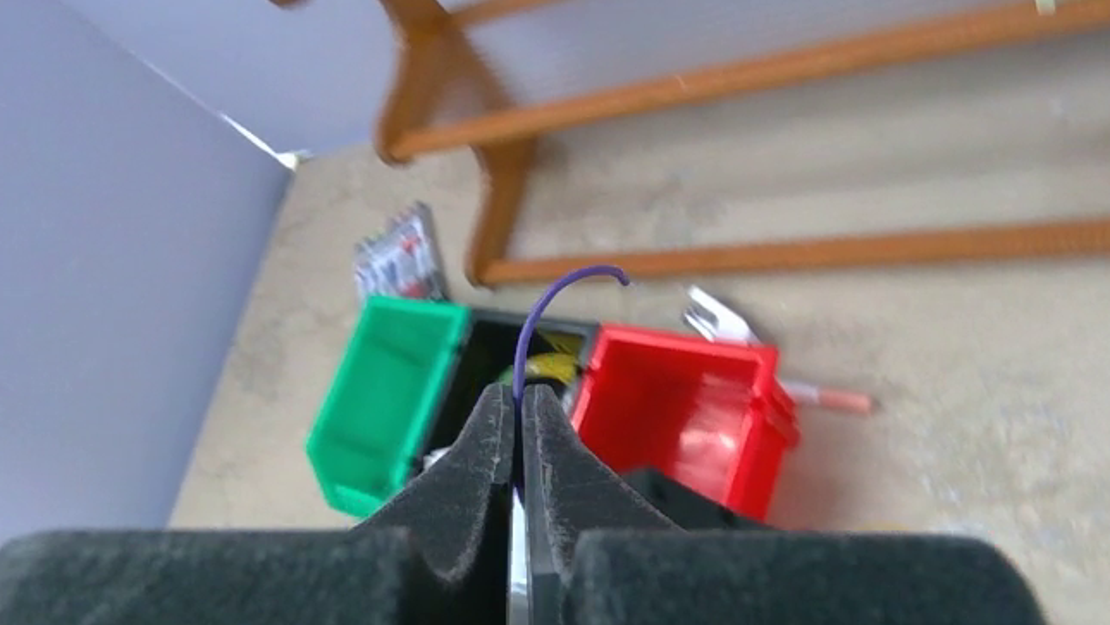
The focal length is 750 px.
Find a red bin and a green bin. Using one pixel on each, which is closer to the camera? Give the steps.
Red bin: pixel (682, 405), depth ≈ 52.5 cm
Green bin: pixel (374, 422), depth ≈ 63.2 cm
Depths: 52.5 < 63.2
Closer: red bin
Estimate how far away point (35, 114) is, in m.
0.775
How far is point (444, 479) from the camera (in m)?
0.095
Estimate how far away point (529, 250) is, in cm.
67.8
